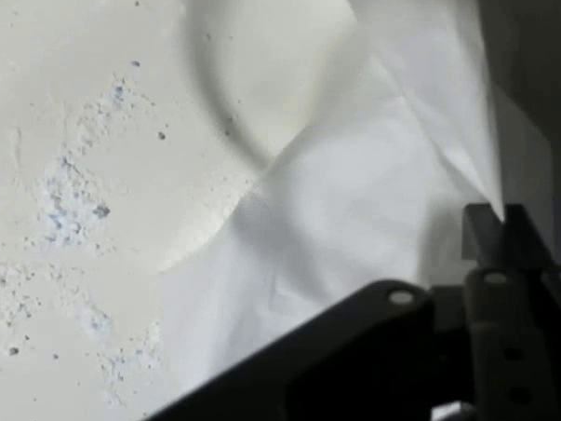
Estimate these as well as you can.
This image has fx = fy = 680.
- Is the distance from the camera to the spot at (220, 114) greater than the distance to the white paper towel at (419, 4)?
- yes
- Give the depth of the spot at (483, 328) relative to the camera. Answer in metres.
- It's 0.103 metres away.
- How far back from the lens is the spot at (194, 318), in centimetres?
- 25.4 centimetres, roughly.
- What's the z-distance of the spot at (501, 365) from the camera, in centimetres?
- It's roughly 9.3 centimetres from the lens.
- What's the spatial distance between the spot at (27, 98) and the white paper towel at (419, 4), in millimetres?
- I get 128 millimetres.
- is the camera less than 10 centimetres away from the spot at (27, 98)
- no
